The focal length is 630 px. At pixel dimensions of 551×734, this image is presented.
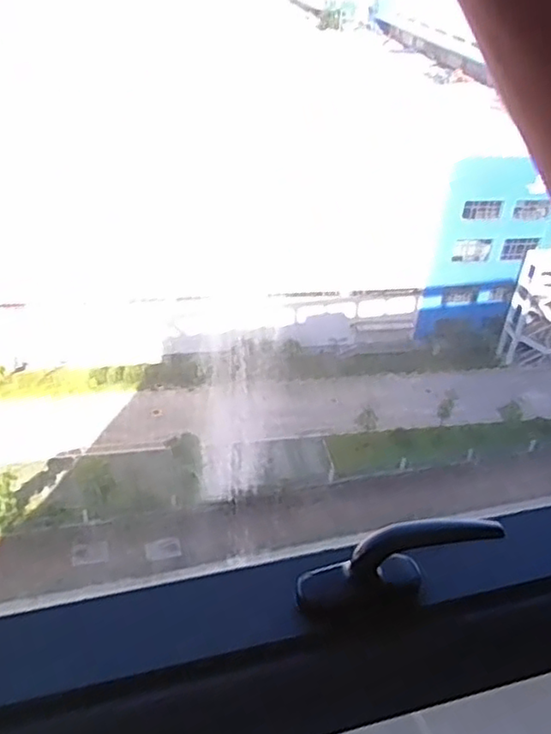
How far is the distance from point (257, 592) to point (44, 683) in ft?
0.549

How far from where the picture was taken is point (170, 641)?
51.0 cm

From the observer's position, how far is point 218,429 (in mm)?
396

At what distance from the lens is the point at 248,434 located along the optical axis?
0.407 m

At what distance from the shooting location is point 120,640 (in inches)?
19.79

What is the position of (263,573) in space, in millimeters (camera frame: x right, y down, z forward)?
(-10, 162, 512)

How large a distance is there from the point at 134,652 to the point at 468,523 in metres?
0.273

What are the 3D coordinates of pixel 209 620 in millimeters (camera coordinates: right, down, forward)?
(-52, 199, 514)

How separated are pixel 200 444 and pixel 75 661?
0.729 ft

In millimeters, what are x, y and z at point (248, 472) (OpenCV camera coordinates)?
(-18, 70, 427)

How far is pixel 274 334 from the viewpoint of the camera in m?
0.366

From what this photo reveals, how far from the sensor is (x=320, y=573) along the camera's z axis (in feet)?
1.419

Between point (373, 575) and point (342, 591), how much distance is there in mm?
23

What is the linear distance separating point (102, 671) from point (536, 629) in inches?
12.98

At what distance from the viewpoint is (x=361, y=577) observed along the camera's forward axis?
0.430 m

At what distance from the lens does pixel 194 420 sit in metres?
0.388

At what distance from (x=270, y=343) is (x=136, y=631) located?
0.915 feet

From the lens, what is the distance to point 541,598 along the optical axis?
1.610ft
